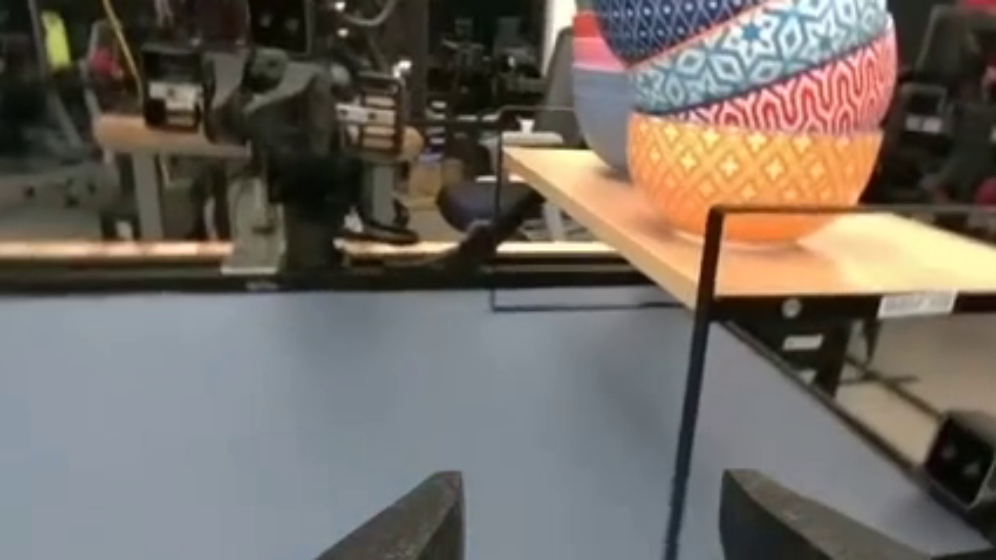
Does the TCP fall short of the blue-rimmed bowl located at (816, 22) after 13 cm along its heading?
yes
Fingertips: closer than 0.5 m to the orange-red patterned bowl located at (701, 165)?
yes
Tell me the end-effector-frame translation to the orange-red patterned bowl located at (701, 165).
right: 6.6 cm; up: 2.8 cm; forward: 24.5 cm
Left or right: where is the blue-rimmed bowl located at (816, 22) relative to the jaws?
right
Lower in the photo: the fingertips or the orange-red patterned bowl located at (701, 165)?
the fingertips
